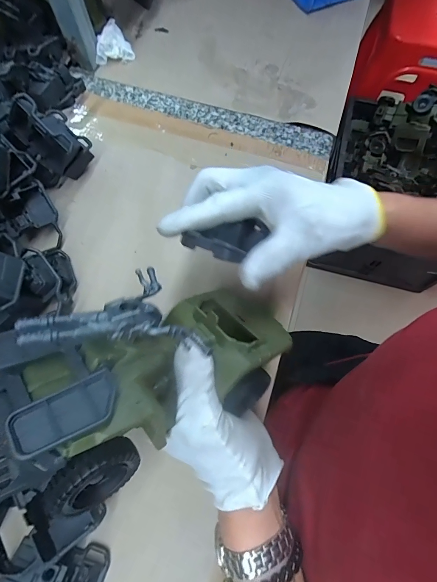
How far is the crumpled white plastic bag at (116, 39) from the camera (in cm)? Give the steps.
Opposite edges: (113, 18), (113, 60)
Real size ≈ 6.0 cm
Size in pixels = 60 − 18 = 42 px
Focal length ≈ 320 px
Depth = focal length × real size / size in pixels = 320 × 6.0 / 42 = 45.7 cm
